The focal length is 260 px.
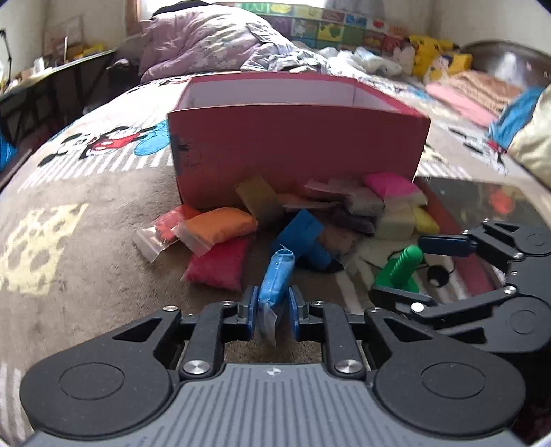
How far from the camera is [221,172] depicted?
24.2cm

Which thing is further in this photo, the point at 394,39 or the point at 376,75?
the point at 394,39

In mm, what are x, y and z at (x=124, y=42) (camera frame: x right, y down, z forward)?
(-1034, -1257, 1227)

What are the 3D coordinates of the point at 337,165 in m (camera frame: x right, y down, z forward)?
(0.064, -0.060, 0.258)

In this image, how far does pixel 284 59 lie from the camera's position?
95.3cm

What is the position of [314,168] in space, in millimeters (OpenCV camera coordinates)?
(39, -55, 255)

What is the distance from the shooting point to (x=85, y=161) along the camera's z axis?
1.170 feet

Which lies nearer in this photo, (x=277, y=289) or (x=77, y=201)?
(x=277, y=289)

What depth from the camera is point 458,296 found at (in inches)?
7.73

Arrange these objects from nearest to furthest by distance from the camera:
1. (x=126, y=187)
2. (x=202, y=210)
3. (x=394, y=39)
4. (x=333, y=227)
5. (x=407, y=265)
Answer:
1. (x=407, y=265)
2. (x=333, y=227)
3. (x=202, y=210)
4. (x=126, y=187)
5. (x=394, y=39)

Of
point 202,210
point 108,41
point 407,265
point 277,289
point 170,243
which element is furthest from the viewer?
point 108,41

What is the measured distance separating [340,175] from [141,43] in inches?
71.89

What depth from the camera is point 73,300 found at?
16.7 cm

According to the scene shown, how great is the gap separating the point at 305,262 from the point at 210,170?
12.3 centimetres

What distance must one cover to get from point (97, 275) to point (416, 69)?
203.6cm

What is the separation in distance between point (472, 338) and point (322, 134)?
207 mm

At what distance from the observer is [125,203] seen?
0.269 m

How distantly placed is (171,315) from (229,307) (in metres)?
0.024

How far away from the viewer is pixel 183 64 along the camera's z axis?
954 millimetres

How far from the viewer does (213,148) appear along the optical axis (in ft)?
0.737

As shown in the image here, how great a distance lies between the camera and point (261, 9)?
1.248m

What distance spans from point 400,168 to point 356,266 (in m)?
0.142

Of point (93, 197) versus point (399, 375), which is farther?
point (93, 197)
